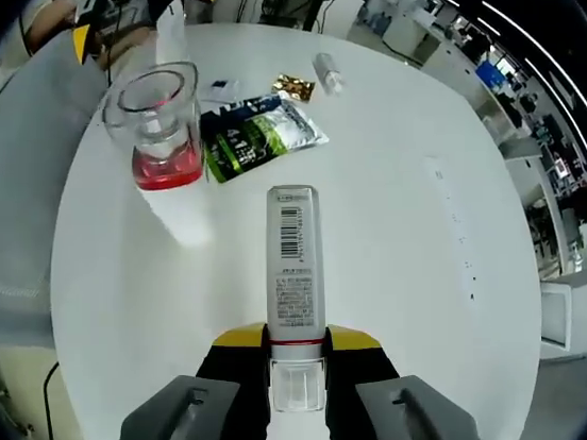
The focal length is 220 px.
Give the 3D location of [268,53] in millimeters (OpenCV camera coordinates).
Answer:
(-53, -339, 365)

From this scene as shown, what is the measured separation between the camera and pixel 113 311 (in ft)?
0.51

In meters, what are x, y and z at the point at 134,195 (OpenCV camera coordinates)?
(-0.176, -0.029, 0.204)

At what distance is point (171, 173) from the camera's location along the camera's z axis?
0.313ft

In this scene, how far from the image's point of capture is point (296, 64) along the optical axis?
36.7cm

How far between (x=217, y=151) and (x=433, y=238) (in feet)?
1.04

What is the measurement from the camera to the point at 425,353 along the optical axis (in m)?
0.22

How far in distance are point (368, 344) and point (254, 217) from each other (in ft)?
0.58

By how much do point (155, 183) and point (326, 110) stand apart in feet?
1.00

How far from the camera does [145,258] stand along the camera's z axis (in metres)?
0.18

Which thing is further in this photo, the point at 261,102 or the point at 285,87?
the point at 285,87

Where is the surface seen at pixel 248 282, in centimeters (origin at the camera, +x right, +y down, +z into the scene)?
(-4.3, 5.9, 20.5)

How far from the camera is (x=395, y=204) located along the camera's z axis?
0.947 ft

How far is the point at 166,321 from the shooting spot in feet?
0.56

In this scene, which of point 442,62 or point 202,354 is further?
point 442,62

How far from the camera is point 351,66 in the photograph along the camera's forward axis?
42.5 centimetres

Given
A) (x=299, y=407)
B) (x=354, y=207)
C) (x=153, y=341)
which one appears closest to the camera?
(x=299, y=407)

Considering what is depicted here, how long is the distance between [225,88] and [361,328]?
1.225ft

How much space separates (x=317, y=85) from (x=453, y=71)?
2.49m

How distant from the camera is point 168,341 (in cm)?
16.3

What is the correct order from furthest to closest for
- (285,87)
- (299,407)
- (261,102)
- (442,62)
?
(442,62), (285,87), (261,102), (299,407)

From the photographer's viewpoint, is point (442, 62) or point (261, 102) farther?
point (442, 62)

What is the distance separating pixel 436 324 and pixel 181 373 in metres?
0.31
